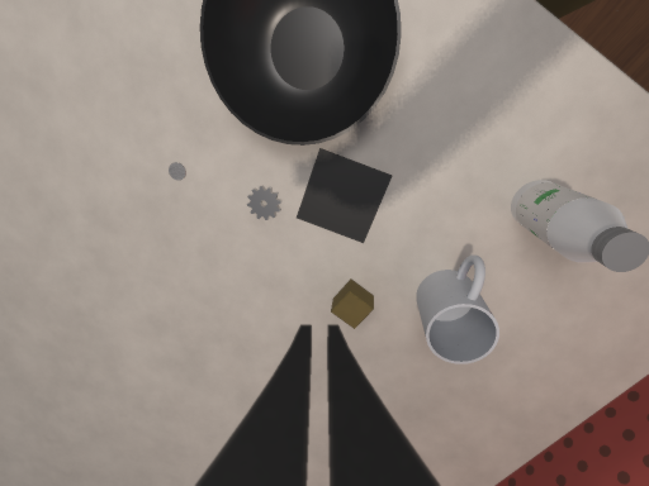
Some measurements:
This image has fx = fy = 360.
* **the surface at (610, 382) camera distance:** 444 millimeters.
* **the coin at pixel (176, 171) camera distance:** 414 millimeters.
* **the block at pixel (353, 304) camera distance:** 408 millimeters.
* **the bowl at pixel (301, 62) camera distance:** 358 millimeters.
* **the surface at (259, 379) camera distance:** 507 millimeters.
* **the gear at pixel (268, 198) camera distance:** 407 millimeters.
